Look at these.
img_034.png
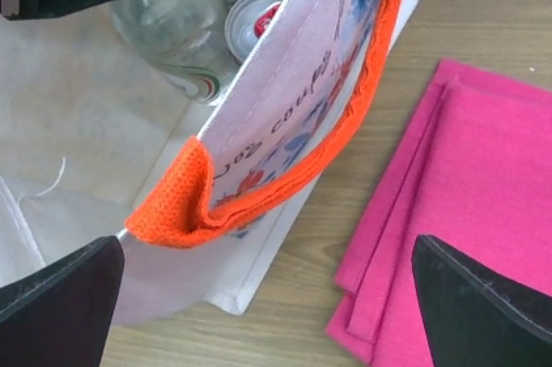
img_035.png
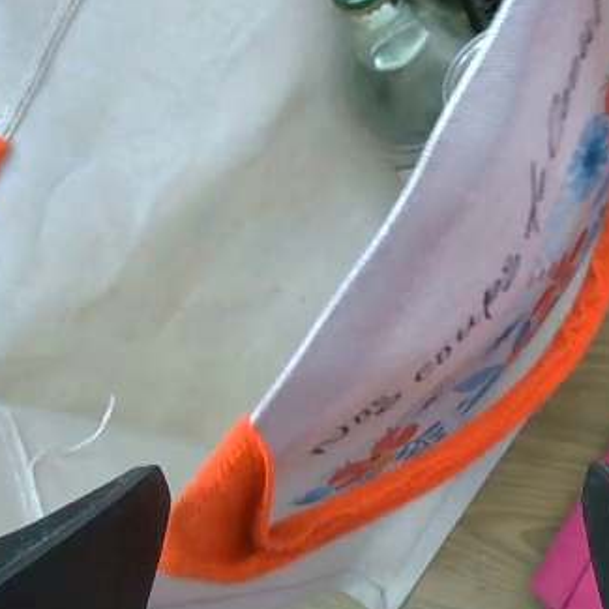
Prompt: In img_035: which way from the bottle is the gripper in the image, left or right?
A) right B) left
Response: B) left

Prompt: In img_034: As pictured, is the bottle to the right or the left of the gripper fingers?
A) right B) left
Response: B) left

